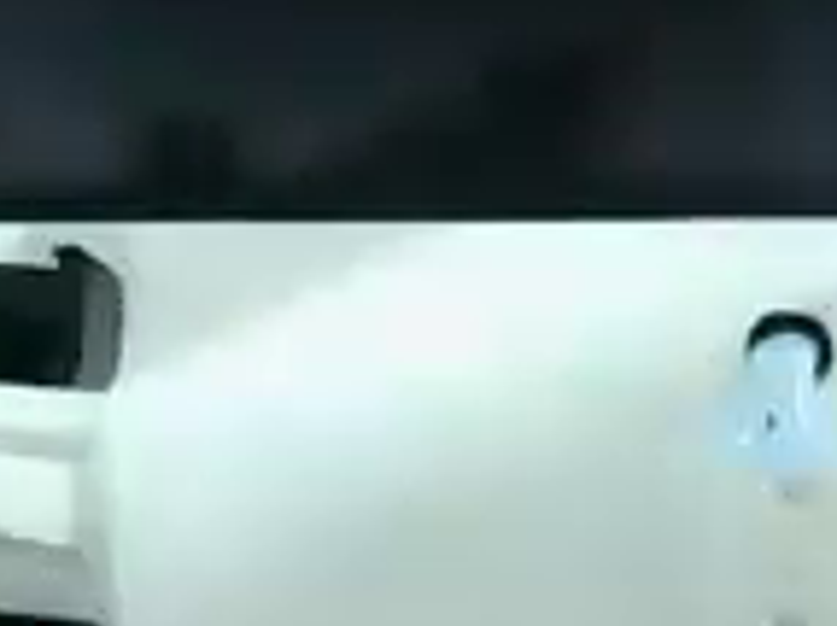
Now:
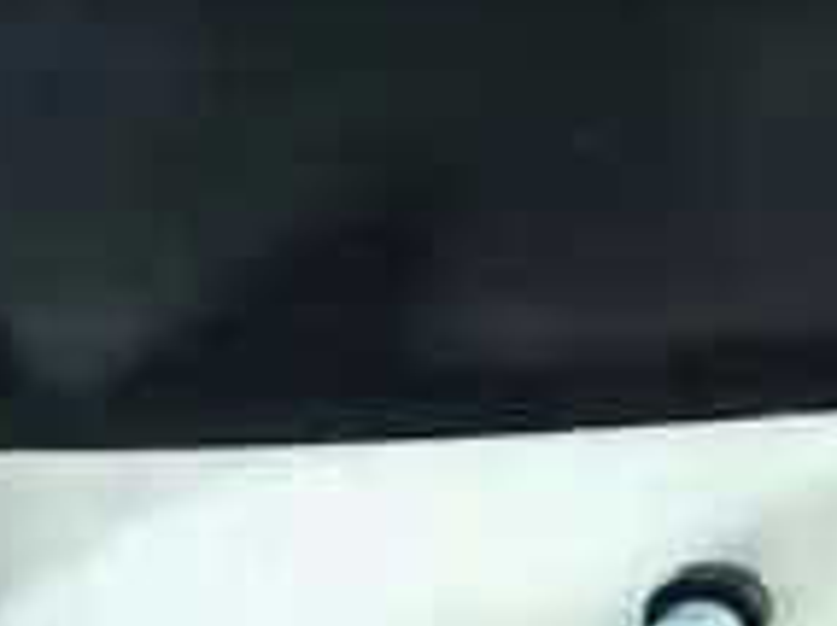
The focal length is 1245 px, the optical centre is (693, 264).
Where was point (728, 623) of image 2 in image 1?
[809, 353]
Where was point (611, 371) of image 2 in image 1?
[724, 181]
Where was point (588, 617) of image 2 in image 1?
[693, 355]
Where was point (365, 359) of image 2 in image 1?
[533, 163]
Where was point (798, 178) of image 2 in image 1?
out of view
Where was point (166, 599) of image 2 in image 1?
[348, 336]
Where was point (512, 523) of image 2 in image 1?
[642, 281]
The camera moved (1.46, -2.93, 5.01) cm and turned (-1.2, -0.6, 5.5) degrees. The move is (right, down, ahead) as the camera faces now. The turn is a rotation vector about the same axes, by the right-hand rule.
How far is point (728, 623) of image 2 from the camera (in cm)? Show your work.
Same point in image 1: (809, 353)
Lens distortion: too large to triangulate
Depth ≈ 12.0 cm
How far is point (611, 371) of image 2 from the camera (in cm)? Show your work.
Same point in image 1: (724, 181)
Lens distortion: small
Without the rotation = (724, 181) rotated by (1.2, 0.6, -5.5) degrees = (728, 152)
Disparity in y = 152 − 371 = -219 px
Pixels from centre = 152 − 264 = -112 px
Depth = (focal length × move down − pixels from centre × move ahead) ÷ disparity = (1245 × (-2.93) − (-112) × 5.01) ÷ (-219) = (-3647.85 − (-561.12)) ÷ (-219) = -3086.73 ÷ (-219) = 14.1 cm
